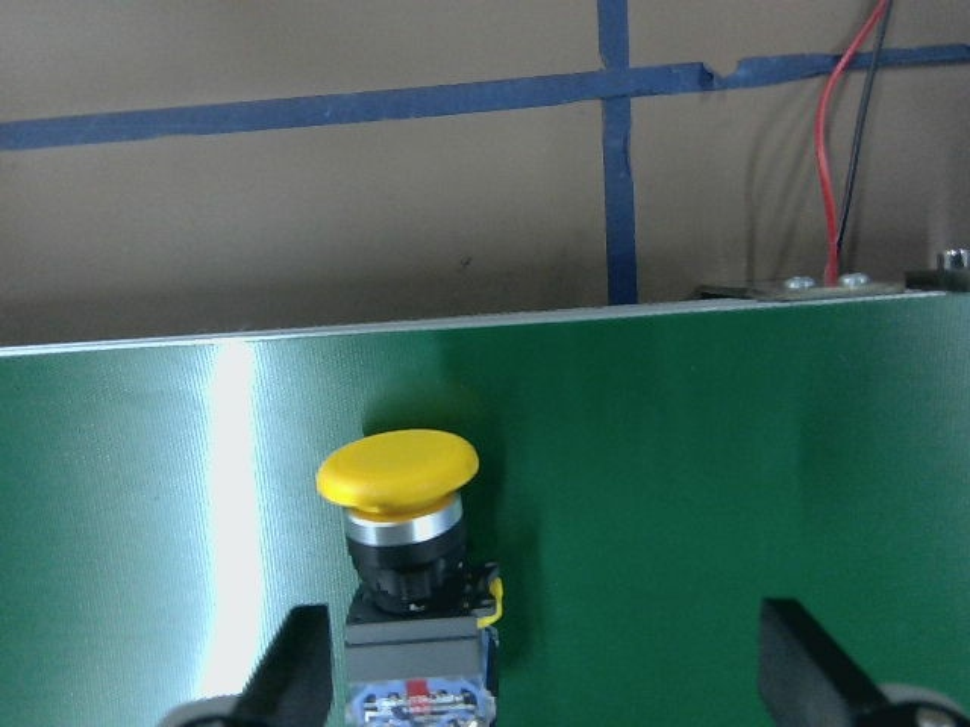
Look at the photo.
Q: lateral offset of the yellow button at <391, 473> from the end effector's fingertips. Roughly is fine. 3 centimetres left, roughly.
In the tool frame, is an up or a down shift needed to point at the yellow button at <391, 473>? It's up.
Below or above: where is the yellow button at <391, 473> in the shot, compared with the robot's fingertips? The yellow button at <391, 473> appears above the robot's fingertips in the shot.
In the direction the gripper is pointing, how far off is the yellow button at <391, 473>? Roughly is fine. Still 1 centimetre.
